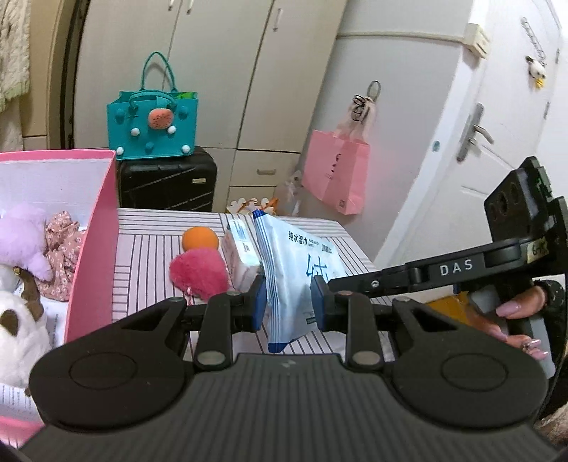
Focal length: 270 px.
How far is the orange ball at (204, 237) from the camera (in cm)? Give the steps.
Actual size ≈ 4.4 cm
Opposite edges: (181, 239), (218, 237)
Size in pixels = sqrt((218 - 181)^2 + (239 - 237)^2) = 37 px
Distance from the camera = focal length * actual size / size in pixels = 270 * 4.4 / 37 = 32.1 cm
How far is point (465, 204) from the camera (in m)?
0.918
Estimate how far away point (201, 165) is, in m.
0.859
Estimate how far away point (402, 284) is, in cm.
15.1
